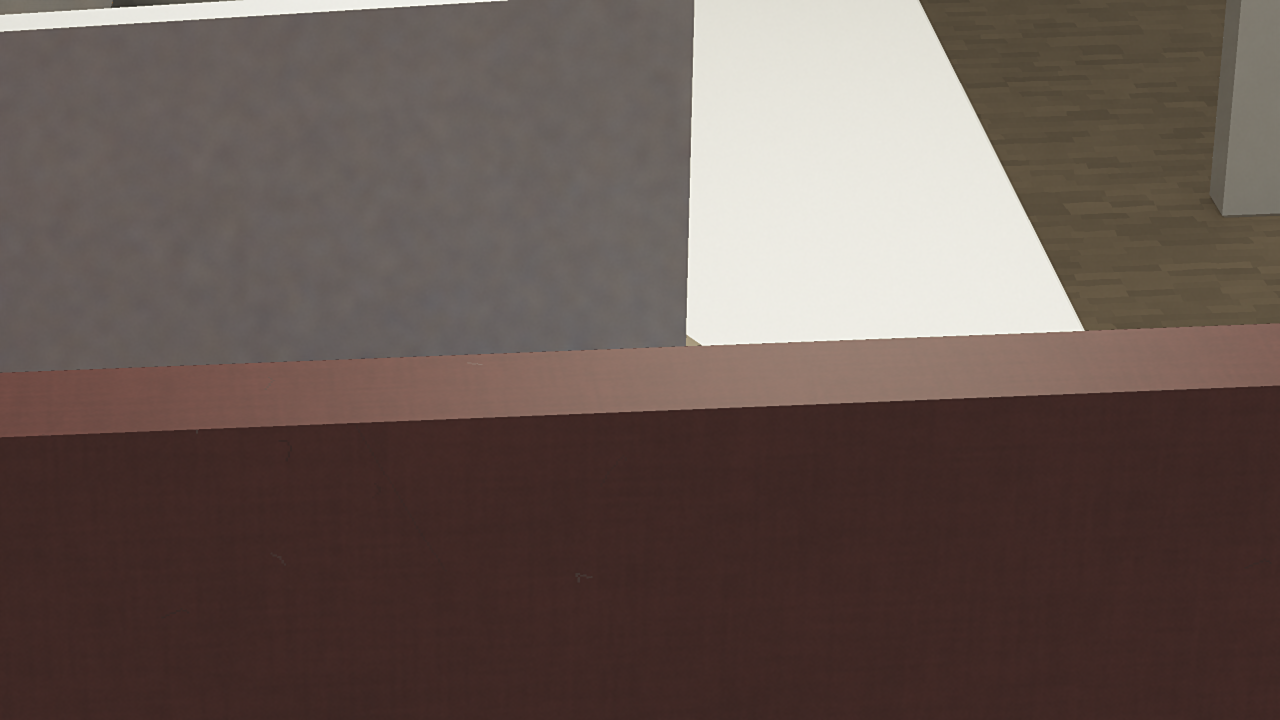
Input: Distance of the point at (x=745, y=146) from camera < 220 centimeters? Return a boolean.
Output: true
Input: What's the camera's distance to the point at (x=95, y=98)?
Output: The depth is 108.5 centimeters.
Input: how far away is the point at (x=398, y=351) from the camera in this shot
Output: 113.8 centimeters.
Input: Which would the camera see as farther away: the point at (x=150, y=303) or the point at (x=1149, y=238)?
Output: The point at (x=1149, y=238) sits farther back.
